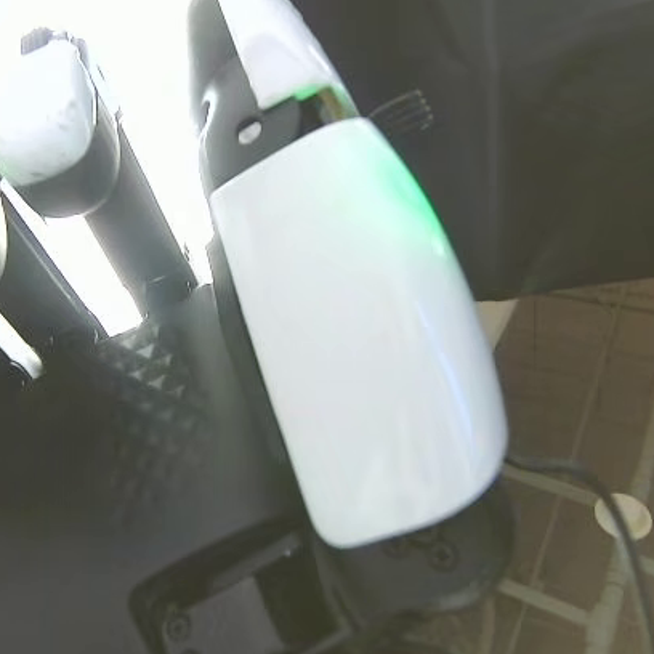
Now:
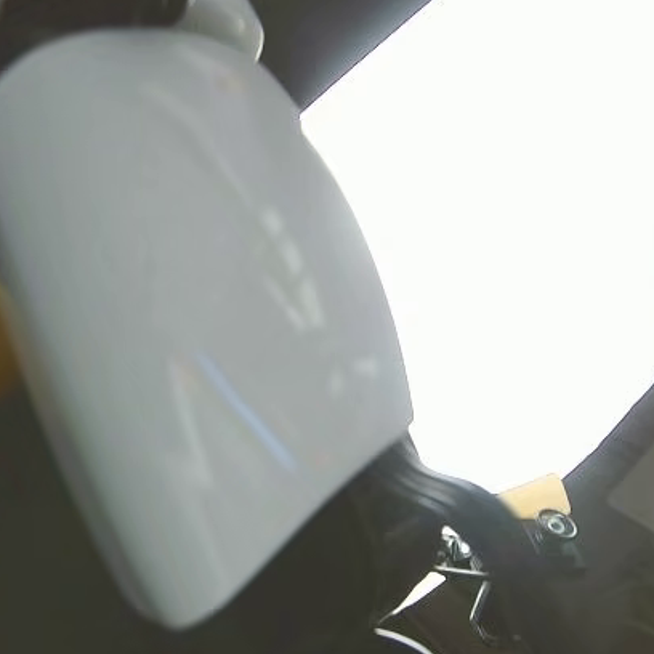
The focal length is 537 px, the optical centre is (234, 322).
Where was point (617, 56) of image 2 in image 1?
[177, 70]
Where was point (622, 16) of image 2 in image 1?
[170, 38]
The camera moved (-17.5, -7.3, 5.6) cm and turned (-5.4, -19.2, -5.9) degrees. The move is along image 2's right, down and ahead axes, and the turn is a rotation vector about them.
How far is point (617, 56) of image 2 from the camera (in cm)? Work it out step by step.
Match in image 1: (177, 70)
Lens distortion: too large to triangulate
Depth by eye: about 42.3 cm
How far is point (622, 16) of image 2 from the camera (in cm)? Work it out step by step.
Match in image 1: (170, 38)
Lens distortion: too large to triangulate
Depth by eye: about 40.7 cm
